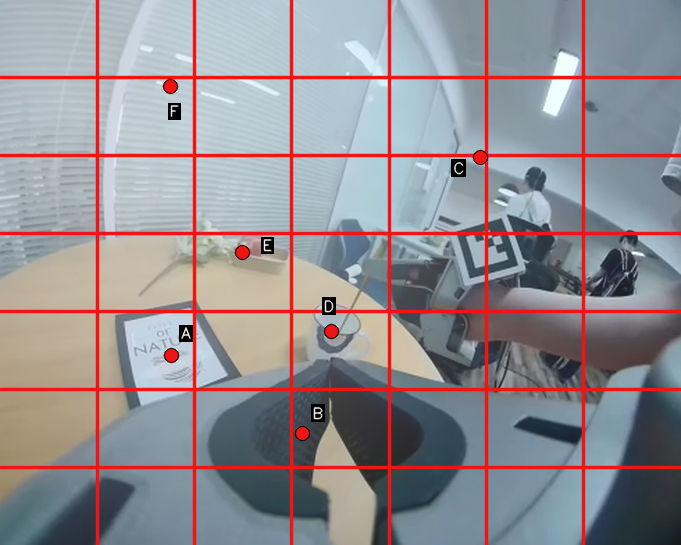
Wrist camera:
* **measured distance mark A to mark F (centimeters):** 73.3
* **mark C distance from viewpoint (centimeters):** 303.0
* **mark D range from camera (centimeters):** 29.6
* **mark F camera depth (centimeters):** 36.8
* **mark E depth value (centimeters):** 56.0
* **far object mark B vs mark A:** mark A
